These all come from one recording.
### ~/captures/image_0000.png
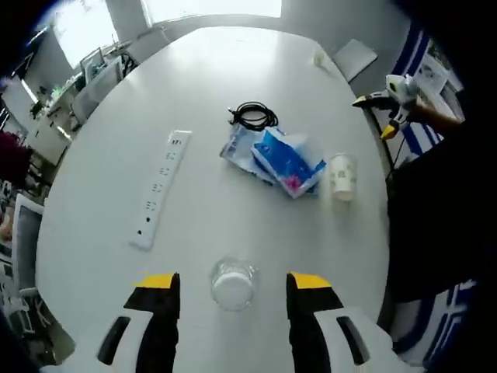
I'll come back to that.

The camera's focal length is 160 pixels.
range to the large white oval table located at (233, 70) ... 50.3cm
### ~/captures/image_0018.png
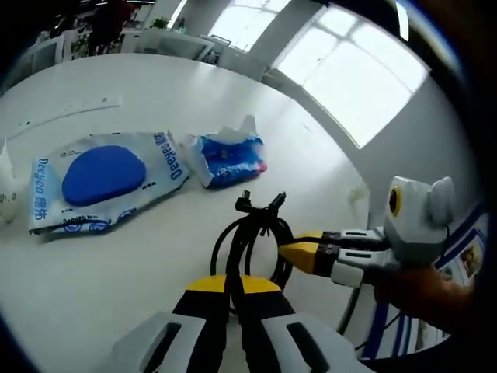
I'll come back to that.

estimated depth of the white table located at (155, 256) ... 14.9cm
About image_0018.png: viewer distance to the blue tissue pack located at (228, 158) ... 24.3cm
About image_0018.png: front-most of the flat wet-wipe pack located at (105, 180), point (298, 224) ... the flat wet-wipe pack located at (105, 180)
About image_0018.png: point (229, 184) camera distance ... 24.7cm
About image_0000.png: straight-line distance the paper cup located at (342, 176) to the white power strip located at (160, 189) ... 40.5cm
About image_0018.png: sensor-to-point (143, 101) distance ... 25.7cm
